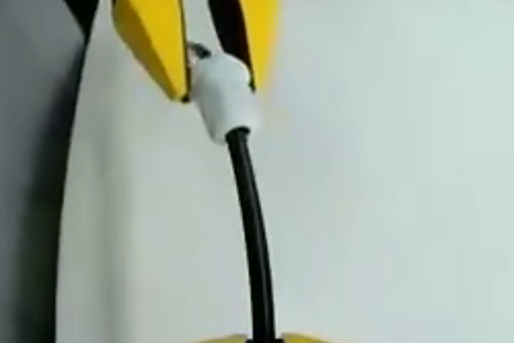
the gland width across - 19 mm.
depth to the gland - 146 mm.
